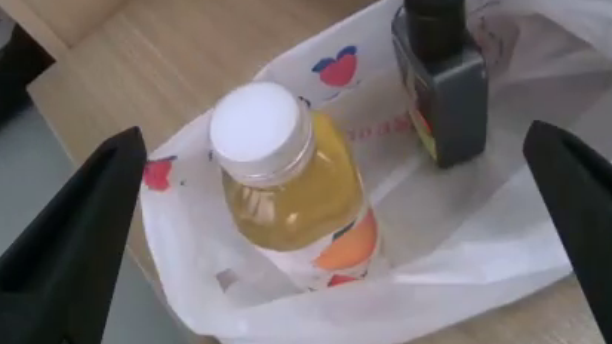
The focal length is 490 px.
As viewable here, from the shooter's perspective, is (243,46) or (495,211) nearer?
(495,211)

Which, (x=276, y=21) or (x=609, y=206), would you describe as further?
(x=276, y=21)

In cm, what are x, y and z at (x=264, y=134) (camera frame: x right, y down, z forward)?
(-1.5, -1.4, 17.8)

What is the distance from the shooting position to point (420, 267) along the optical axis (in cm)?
25.5

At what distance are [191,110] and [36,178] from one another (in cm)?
122.6

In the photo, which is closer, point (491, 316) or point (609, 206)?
point (609, 206)

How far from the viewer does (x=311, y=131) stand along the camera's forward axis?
19.1 cm

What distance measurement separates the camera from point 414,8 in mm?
257

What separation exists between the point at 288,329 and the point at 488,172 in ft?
0.594

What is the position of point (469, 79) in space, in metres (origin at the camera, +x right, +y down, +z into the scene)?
(0.090, -0.051, 0.269)

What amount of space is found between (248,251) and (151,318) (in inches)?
37.22

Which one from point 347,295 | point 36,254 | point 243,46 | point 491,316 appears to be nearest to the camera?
point 36,254

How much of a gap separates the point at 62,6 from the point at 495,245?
515mm

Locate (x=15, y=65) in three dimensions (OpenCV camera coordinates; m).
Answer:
(-0.917, -0.335, 1.500)

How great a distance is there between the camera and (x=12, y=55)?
1479 mm

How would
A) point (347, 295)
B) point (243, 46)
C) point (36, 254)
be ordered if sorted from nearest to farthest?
point (36, 254) < point (347, 295) < point (243, 46)

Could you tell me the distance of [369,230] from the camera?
24.9cm

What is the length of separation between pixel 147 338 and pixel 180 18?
2.771 feet

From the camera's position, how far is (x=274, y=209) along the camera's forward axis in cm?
20.2

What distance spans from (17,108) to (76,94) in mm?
1304

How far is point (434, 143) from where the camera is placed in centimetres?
31.8

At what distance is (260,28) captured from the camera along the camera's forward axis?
0.473m

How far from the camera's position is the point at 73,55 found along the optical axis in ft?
1.753
